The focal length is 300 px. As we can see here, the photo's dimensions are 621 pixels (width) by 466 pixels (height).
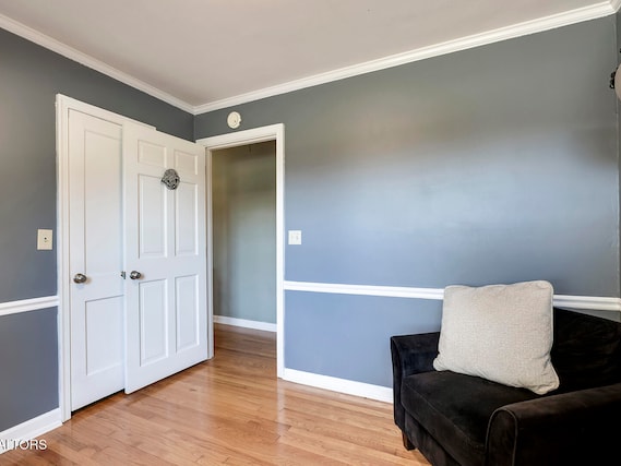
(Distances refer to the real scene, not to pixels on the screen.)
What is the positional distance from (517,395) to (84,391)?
8.51 feet

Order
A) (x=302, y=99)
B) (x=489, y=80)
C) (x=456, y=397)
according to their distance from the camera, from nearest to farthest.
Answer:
(x=456, y=397), (x=489, y=80), (x=302, y=99)

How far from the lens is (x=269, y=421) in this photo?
6.35ft

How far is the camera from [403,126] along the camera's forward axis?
7.19 feet

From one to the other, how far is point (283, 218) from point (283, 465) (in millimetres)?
1672

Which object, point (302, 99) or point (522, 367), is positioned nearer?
point (522, 367)

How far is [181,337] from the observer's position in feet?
8.67

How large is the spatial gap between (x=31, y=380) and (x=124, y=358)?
57cm

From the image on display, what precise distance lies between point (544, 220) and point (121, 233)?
9.45 ft

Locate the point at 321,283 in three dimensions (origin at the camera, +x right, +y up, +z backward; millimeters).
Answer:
(83, -405, -2421)

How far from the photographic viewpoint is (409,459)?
163 centimetres

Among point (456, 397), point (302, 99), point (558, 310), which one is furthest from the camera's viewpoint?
point (302, 99)

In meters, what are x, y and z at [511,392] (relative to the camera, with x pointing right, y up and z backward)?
(0.90, -0.72, -1.39)

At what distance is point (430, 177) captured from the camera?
6.95 feet

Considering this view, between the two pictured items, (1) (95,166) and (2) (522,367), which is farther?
(1) (95,166)

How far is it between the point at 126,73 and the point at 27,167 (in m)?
1.04

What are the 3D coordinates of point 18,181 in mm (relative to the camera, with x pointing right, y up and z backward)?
(-1743, 306, -1696)

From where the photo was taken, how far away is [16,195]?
1688 millimetres

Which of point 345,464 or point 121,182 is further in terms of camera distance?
point 121,182

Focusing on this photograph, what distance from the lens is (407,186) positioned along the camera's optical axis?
7.13 ft

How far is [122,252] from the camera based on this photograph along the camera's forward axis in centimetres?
222

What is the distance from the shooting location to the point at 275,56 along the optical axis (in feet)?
6.95

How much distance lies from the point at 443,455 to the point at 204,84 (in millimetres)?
2905
